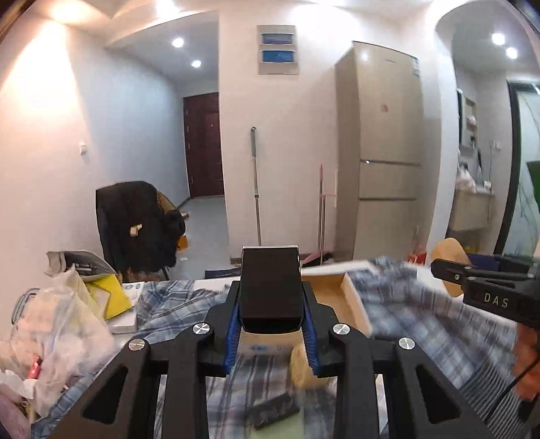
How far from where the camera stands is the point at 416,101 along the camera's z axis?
1.09m

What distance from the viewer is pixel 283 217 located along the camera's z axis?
186.2cm

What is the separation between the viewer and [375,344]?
0.06 m

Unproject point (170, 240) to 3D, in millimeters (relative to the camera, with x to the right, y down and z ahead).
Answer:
(-710, 143, 1451)

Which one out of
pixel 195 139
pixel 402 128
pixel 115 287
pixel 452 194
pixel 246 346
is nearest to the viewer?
pixel 246 346

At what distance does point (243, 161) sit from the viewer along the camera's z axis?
1711 mm

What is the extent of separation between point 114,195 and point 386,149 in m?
1.81

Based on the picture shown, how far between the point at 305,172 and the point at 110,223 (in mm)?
1519

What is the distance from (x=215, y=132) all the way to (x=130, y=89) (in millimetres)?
2157

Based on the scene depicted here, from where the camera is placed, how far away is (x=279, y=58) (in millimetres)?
1430

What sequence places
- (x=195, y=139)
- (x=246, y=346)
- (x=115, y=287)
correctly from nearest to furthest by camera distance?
(x=246, y=346) < (x=115, y=287) < (x=195, y=139)

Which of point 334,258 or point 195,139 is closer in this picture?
point 334,258

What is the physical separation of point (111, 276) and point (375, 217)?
1475 mm

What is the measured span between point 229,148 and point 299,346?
1.63 meters

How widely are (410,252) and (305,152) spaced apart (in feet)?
3.88

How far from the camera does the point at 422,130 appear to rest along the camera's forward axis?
1.16 meters

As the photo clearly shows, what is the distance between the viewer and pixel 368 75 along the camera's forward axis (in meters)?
1.06

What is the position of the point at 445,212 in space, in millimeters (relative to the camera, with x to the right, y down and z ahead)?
(1509, -79, 1450)

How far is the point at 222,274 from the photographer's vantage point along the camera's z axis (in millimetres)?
1821

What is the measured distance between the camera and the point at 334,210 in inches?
73.08

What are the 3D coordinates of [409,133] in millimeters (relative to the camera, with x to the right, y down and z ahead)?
(928, -585, 1173)

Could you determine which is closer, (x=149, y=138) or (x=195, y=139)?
(x=149, y=138)

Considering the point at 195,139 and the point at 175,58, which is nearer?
the point at 175,58
